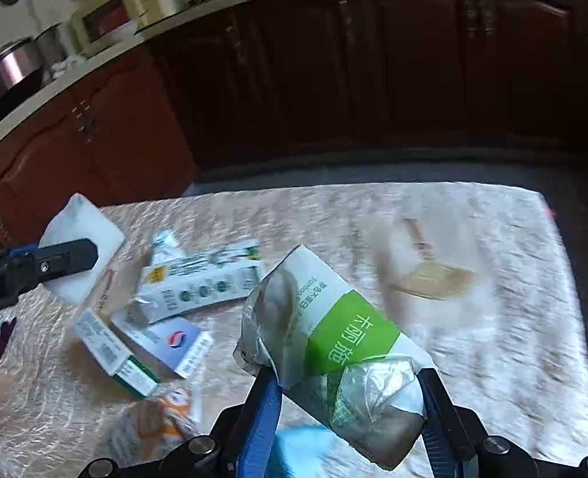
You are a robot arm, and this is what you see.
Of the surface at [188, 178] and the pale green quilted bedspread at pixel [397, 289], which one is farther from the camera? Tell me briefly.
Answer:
This image doesn't seem to have a pale green quilted bedspread in it.
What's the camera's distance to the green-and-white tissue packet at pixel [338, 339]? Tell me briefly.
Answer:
About 10.7 cm.
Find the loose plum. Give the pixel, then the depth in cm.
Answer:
I don't see the loose plum anywhere in the frame.
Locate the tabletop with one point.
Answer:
[511, 283]
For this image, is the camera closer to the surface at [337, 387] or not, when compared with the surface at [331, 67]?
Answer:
yes
